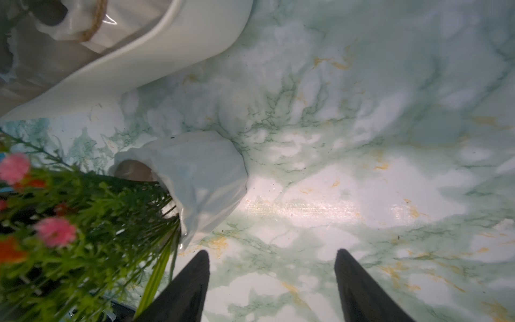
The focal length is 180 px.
Find: distance between gripper tips and the pot at (x=200, y=178). I need it in meters. Roughly is fine.
=> 0.08 metres in a straight line.
